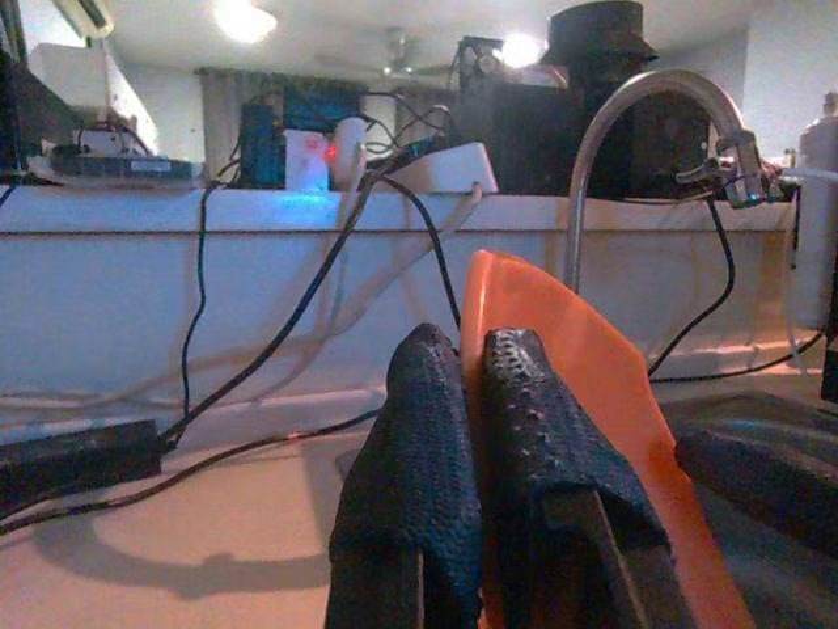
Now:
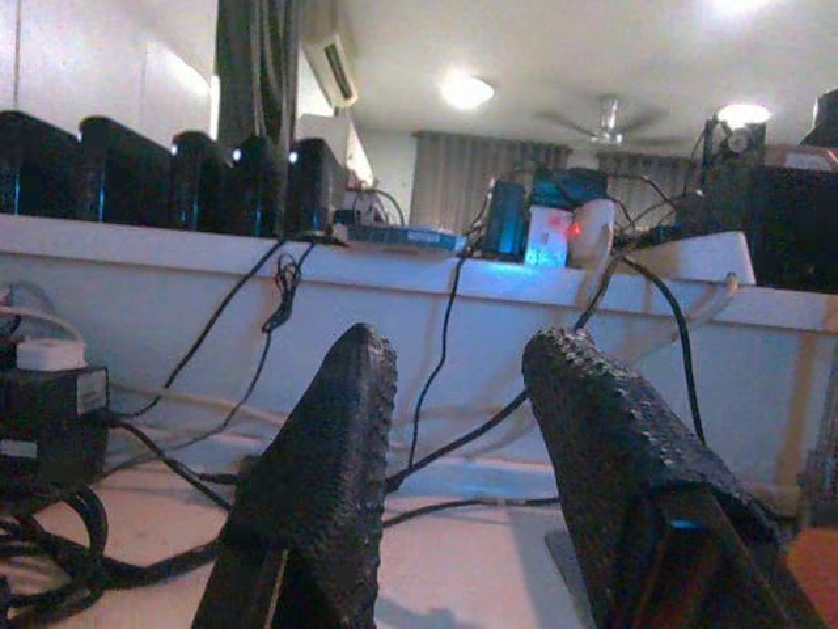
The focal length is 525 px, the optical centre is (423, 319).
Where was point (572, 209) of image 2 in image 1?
[328, 130]
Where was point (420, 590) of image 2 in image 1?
[197, 540]
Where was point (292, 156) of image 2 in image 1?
out of view
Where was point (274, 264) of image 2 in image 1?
out of view
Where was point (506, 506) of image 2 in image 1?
[298, 439]
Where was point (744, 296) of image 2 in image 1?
[488, 204]
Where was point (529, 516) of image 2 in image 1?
[322, 444]
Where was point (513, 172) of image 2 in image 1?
[264, 94]
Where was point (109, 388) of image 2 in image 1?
out of view
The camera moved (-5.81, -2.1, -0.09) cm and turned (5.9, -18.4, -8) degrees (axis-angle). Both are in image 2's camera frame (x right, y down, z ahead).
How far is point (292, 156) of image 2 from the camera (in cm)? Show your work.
Match in image 1: out of view, so can't triangulate
Depth by eye ≈ 55.7 cm
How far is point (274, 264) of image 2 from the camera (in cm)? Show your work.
Match in image 1: out of view, so can't triangulate
Depth by eye ≈ 50.2 cm
